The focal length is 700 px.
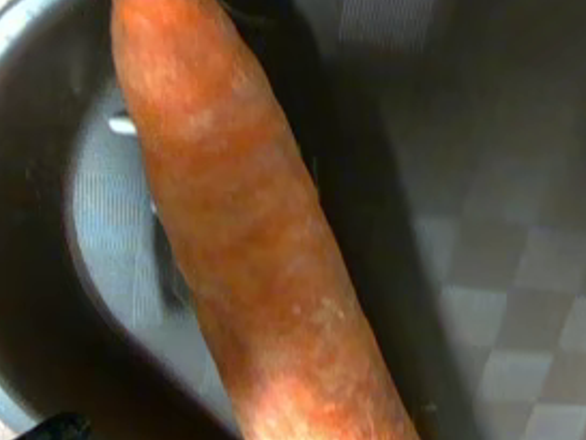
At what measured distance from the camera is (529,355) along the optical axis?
0.417 feet

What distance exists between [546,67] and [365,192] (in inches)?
1.33

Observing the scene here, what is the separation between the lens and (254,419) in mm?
93

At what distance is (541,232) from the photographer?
0.115m

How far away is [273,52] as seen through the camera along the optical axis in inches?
3.89

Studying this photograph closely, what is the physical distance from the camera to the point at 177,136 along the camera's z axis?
7.9 cm

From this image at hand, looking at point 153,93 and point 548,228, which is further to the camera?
point 548,228

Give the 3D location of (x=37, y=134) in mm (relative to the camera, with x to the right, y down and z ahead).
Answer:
(-35, -12, 102)

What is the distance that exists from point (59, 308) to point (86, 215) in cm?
1.7

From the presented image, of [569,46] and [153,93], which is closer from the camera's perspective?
[153,93]

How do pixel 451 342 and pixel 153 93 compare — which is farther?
pixel 451 342

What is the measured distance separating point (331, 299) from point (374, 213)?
2.7cm

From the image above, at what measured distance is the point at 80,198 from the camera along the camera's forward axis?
10.8cm

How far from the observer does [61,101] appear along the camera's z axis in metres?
0.101

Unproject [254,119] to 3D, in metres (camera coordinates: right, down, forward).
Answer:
(-0.004, -0.011, 0.080)

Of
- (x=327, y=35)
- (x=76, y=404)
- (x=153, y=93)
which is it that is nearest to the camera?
(x=153, y=93)

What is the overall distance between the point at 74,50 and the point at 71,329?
0.046 meters

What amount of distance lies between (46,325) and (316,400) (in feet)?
0.161

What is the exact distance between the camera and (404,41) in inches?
3.90

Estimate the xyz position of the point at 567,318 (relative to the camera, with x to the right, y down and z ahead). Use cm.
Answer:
(5.1, 1.8, 12.4)

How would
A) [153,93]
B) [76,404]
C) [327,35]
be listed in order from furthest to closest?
[76,404] > [327,35] > [153,93]

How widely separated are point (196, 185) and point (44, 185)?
3.7 centimetres

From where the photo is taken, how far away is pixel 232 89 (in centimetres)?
7.8
